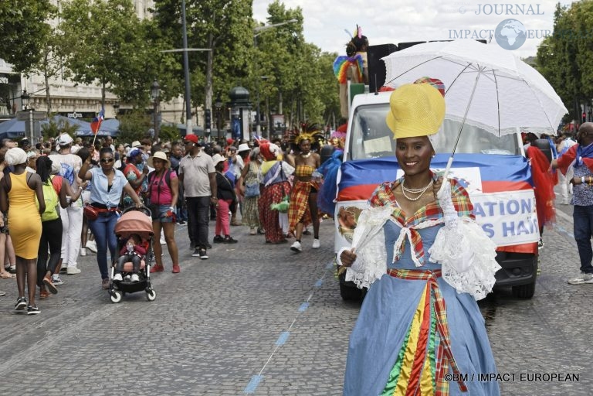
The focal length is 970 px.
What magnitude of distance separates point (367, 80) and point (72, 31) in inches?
1325

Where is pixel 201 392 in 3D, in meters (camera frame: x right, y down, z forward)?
(-0.67, 1.37, 6.84)

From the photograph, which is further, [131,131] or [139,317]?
[131,131]

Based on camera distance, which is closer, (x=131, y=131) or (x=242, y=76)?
(x=131, y=131)

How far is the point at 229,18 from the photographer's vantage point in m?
54.1

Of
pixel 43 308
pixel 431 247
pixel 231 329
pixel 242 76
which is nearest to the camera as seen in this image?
pixel 431 247

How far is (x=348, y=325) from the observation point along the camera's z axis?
9164 mm

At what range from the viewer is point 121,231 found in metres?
11.4

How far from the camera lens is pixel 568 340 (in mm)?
8148

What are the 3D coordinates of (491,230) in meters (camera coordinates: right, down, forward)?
(1.90, 0.32, 9.44)

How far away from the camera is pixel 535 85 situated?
21.7ft

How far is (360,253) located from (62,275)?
9.74 metres

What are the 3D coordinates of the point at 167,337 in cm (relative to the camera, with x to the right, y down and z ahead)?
(-118, 127, 885)

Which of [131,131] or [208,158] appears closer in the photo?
[208,158]

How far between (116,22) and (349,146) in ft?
141

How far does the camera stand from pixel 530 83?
21.5 feet

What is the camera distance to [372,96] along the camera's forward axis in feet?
37.7

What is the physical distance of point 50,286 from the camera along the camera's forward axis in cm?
1161

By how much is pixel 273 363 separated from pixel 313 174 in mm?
8644

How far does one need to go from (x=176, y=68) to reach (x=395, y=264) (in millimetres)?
49469

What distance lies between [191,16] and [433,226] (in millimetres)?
49944

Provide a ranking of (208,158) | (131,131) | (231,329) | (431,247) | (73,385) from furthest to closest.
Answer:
(131,131) → (208,158) → (231,329) → (73,385) → (431,247)

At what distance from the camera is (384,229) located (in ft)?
15.6
